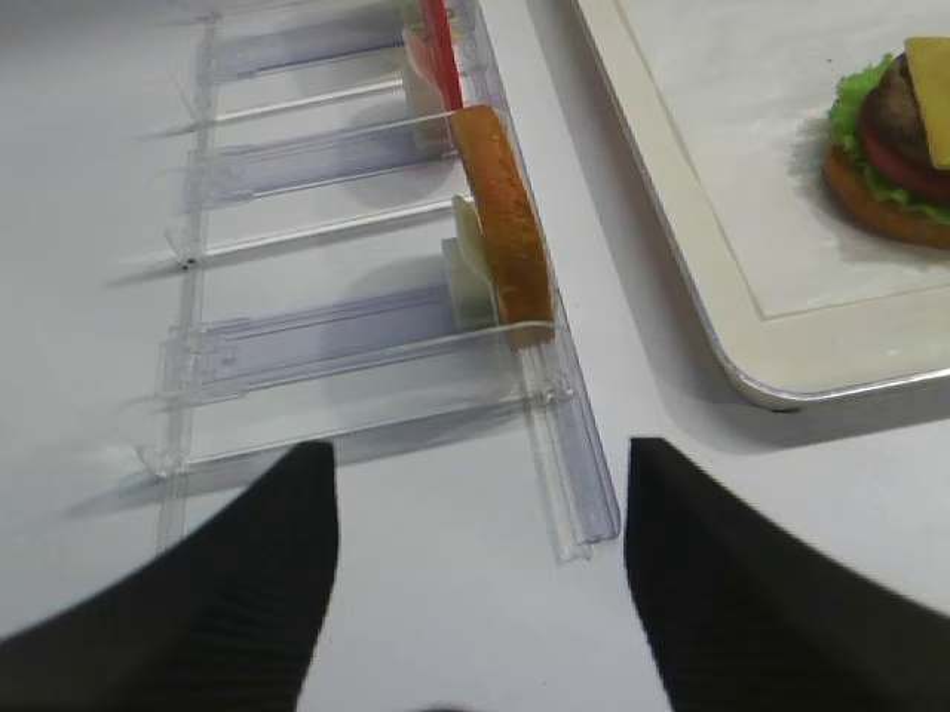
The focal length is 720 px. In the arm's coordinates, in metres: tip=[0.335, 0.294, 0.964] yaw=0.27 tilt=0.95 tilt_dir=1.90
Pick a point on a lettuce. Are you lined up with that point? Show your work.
Lettuce: at (858, 85)
Where the gripper would land if lowered vertically: (520, 652)
Gap right in the image: about 0.178 m
Gap up in the image: about 0.249 m
Image right, in the arm's axes = (cos(yaw), sin(yaw)) = (cos(0.27), sin(0.27)) = (0.964, 0.267)
Image up, in the arm's axes = (-sin(yaw), cos(yaw)) = (-0.267, 0.964)
Move = gap right * image right + gap up * image up = 0.178 * (0.964, 0.267) + 0.249 * (-0.267, 0.964) = (0.105, 0.288) m
Goal = tip + move = (0.335, 0.294) + (0.105, 0.288) = (0.440, 0.582) m
Length of the move = sqrt(0.105^2 + 0.288^2) = 0.307 m
Lined up (within 0.02 m)? 0.307 >= 0.02, so no
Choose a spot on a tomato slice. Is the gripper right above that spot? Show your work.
Tomato slice: at (928, 184)
Where the gripper would land if lowered vertically: (520, 652)
Gap right in the image: about 0.183 m
Gap up in the image: about 0.174 m
Image right, in the arm's axes = (cos(yaw), sin(yaw)) = (cos(0.27), sin(0.27)) = (0.964, 0.267)
Image up, in the arm's axes = (-sin(yaw), cos(yaw)) = (-0.267, 0.964)
Move = gap right * image right + gap up * image up = 0.183 * (0.964, 0.267) + 0.174 * (-0.267, 0.964) = (0.130, 0.217) m
Goal = tip + move = (0.335, 0.294) + (0.130, 0.217) = (0.465, 0.511) m
Length of the move = sqrt(0.130^2 + 0.217^2) = 0.253 m
Lined up (within 0.02 m)? 0.253 >= 0.02, so no
